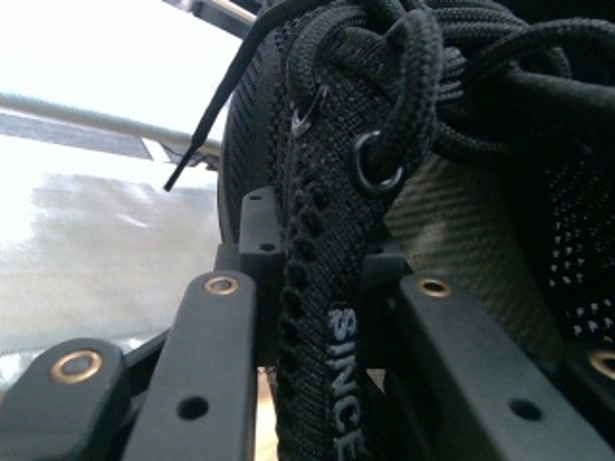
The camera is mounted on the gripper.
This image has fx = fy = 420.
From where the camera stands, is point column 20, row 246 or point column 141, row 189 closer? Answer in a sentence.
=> Depth-wise, of point column 20, row 246 and point column 141, row 189, the nearer is point column 20, row 246.
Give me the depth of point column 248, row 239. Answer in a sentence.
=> Along the camera's viewing axis, point column 248, row 239 is 0.089 metres out.
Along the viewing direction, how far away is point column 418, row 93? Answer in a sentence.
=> Point column 418, row 93 has a depth from the camera of 0.073 metres.
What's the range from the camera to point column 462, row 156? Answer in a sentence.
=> The range from the camera to point column 462, row 156 is 0.101 metres.
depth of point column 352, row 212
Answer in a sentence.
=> The distance between the lens and point column 352, row 212 is 0.080 metres.
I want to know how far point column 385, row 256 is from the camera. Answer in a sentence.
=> From the viewpoint of this photo, point column 385, row 256 is 0.084 metres away.
